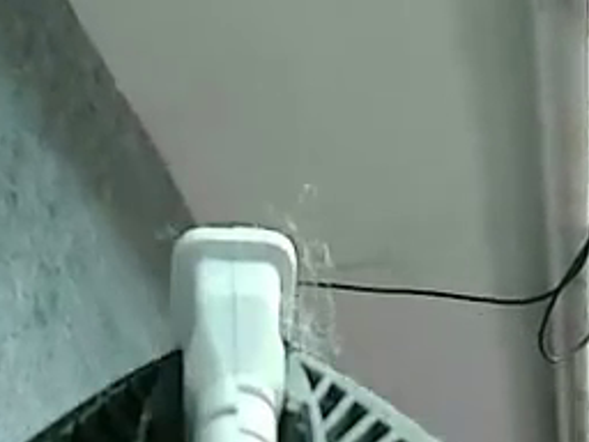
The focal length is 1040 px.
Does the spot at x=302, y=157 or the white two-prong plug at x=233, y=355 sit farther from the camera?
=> spot at x=302, y=157
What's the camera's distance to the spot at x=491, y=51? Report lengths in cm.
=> 56.1
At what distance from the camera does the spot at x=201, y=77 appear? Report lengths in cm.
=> 57.5
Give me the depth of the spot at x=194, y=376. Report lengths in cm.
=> 11.9
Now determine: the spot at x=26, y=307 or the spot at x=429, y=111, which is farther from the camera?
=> spot at x=429, y=111
